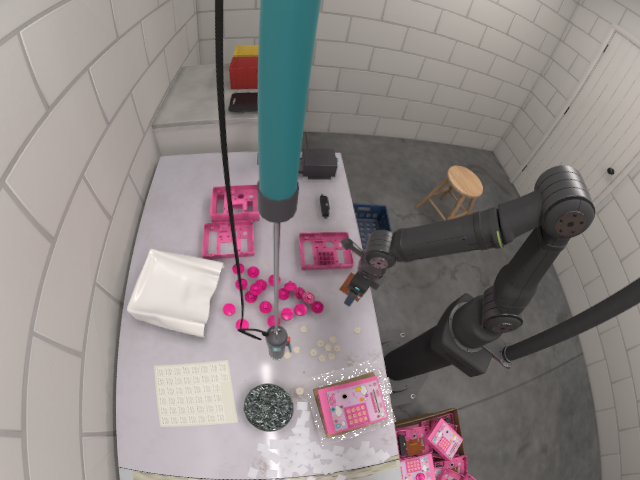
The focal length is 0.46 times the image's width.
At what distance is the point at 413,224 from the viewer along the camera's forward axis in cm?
214.1

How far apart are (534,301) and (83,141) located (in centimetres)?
286.4

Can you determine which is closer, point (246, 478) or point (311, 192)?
point (246, 478)

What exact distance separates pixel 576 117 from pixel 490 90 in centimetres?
87.8

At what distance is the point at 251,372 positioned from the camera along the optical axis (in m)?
0.782

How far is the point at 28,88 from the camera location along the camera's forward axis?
1.109 ft

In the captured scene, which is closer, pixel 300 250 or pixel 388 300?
pixel 300 250

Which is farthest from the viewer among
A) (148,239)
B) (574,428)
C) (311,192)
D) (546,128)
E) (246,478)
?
(546,128)

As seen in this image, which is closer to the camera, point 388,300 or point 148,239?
point 148,239

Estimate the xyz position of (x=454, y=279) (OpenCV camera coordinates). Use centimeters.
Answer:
(96.0, 28.2, 192.9)

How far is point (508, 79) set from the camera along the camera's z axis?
2.092 m

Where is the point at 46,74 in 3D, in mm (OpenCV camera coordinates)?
(-630, -381, 384)

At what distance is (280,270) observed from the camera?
3.192ft

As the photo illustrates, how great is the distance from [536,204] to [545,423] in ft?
6.974

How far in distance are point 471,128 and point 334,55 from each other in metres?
1.656

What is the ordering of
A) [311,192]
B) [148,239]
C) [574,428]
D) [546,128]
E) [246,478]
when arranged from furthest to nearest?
1. [546,128]
2. [574,428]
3. [311,192]
4. [148,239]
5. [246,478]

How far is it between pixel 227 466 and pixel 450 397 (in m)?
1.394

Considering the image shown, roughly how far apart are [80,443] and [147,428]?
0.723ft

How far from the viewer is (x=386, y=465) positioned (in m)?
0.670

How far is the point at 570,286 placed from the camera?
1.930 metres

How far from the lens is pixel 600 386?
142.2cm

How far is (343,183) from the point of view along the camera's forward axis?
1226mm

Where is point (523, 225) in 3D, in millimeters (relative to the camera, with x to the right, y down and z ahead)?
(348, -25, 417)
